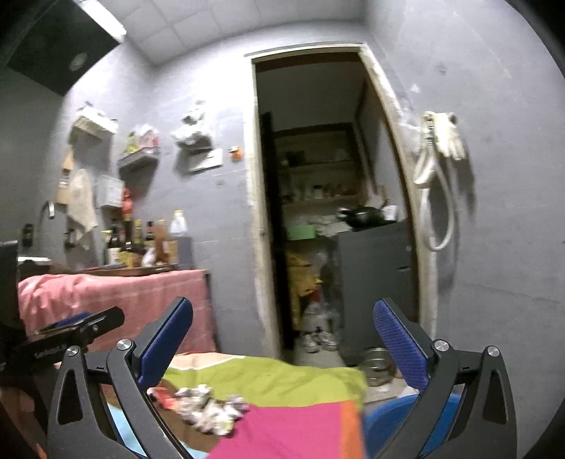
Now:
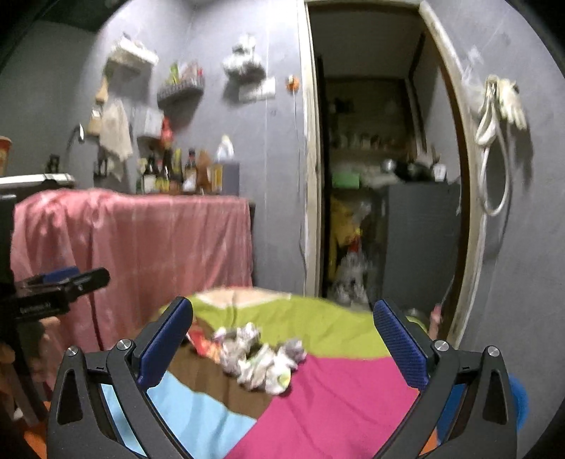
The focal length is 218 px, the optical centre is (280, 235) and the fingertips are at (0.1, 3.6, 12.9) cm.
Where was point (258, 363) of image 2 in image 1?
[208, 413]
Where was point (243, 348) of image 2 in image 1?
[197, 403]
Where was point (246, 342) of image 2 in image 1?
[200, 398]
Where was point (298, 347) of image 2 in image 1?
[239, 401]
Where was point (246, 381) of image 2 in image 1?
[200, 426]
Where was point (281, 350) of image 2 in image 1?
[227, 403]
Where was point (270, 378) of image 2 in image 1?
[218, 424]
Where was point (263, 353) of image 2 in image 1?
[211, 406]
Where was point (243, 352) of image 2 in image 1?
[197, 406]
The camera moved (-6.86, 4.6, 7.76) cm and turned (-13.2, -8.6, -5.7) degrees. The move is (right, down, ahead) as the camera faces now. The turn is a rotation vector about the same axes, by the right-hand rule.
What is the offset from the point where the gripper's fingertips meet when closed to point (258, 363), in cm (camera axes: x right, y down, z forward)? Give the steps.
Same point in image 1: (208, 413)
Lens distortion: too large to triangulate
Depth by eye: about 22.8 cm
Right of the camera: about -2.6 cm
Down from the camera: about 15.3 cm
Offset = (right, down, depth) - fingertips = (-2.6, 15.3, 22.8) - (0.1, 3.6, 12.9) = (-2.7, 11.7, 9.9) cm
Would closing now pinch that exact spot? no
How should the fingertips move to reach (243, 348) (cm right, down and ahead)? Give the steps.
Same point in image 1: (197, 403)
Lens distortion: too large to triangulate
Depth by eye: about 26.7 cm
Right of the camera: about -5.1 cm
Down from the camera: about 15.5 cm
Offset = (right, down, depth) - fingertips = (-5.1, 15.5, 26.7) - (0.1, 3.6, 12.9) = (-5.2, 11.9, 13.8) cm
Would closing now pinch that exact spot? no
